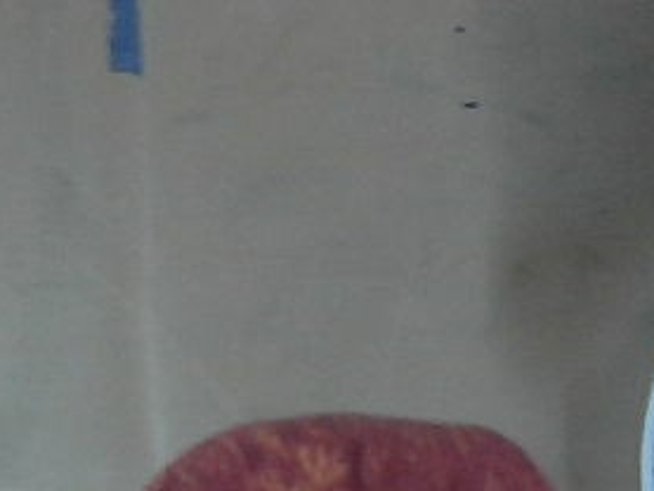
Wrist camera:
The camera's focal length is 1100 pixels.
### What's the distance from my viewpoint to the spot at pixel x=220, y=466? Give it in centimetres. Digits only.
13.0

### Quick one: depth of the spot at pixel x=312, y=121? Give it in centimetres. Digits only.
34.8

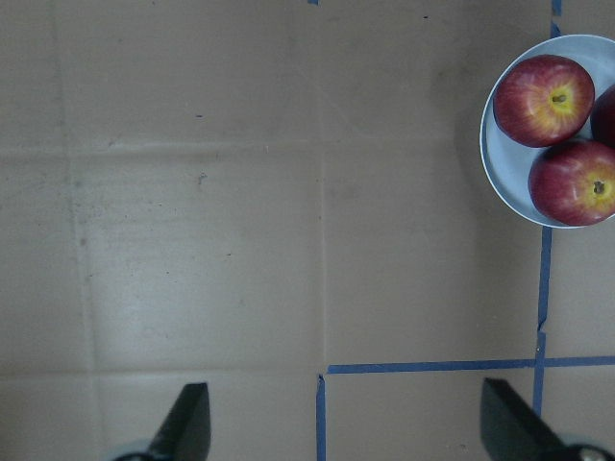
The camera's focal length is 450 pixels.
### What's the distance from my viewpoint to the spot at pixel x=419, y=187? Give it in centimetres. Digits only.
45.2

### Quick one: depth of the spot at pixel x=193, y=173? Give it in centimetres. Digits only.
44.7

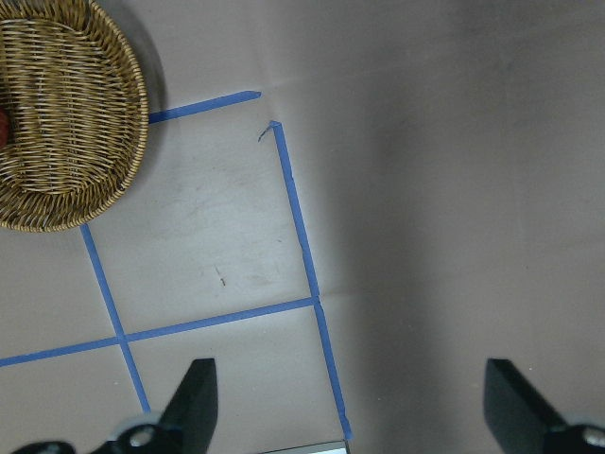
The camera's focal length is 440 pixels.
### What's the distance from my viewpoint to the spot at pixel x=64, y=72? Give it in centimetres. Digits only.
45.1

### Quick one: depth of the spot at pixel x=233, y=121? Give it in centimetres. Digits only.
46.5

